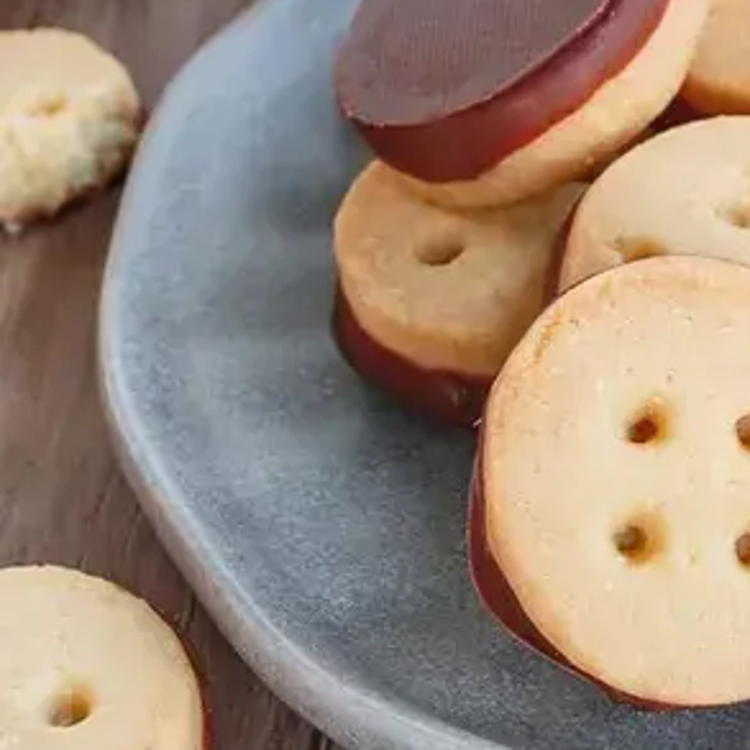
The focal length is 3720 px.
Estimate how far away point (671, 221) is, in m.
0.403
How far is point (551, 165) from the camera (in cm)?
41.6
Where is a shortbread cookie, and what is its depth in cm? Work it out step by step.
Location: (689, 482)
Endpoints: (679, 702), (694, 257)
Span in the image = sqrt((694 - 679)**2 + (702 - 257)**2) = 445 px
True span ~ 4.5 cm
Depth = focal length * true span / span in the image = 3720 * 4.5 / 445 = 37.6 cm
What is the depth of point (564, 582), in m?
0.368
